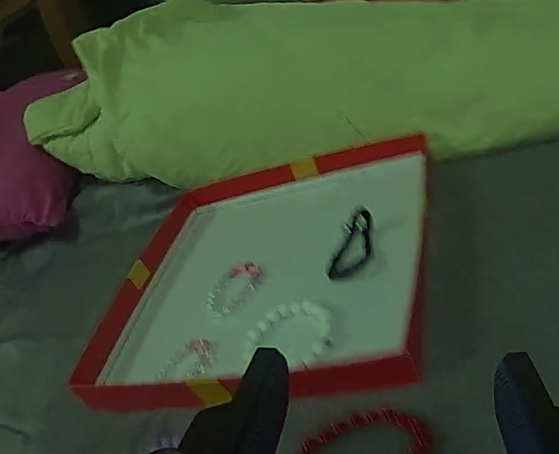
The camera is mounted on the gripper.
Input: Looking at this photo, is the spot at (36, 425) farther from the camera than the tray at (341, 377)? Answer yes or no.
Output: Yes.
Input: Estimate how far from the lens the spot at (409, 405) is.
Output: Approximately 0.269 m.
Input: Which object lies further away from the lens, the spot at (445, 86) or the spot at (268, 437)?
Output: The spot at (445, 86) is further away.
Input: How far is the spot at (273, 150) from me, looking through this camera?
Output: About 0.538 m.
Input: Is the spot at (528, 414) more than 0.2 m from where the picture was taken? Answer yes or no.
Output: No.
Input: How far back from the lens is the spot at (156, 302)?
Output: Depth: 0.463 m.
